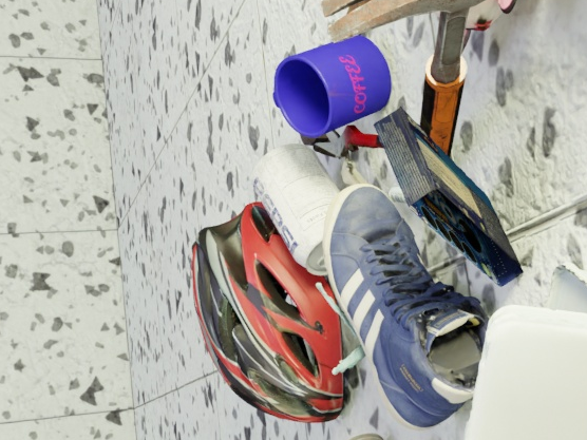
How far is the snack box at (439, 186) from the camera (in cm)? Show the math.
Opposite edges: (374, 124), (519, 275)
True span across the line of sight ~ 15.4 cm
Span in pixels = sqrt((519 - 374)**2 + (275 - 124)**2) = 209 px
Focal length ~ 970 px
Depth = focal length * true span / span in pixels = 970 * 15.4 / 209 = 71.5 cm
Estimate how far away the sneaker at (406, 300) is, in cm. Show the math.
Opposite edges: (349, 186), (461, 407)
True span across the line of sight ~ 21.0 cm
Span in pixels = sqrt((461 - 349)**2 + (407 - 186)**2) = 248 px
Depth = focal length * true span / span in pixels = 970 * 21.0 / 248 = 82.1 cm
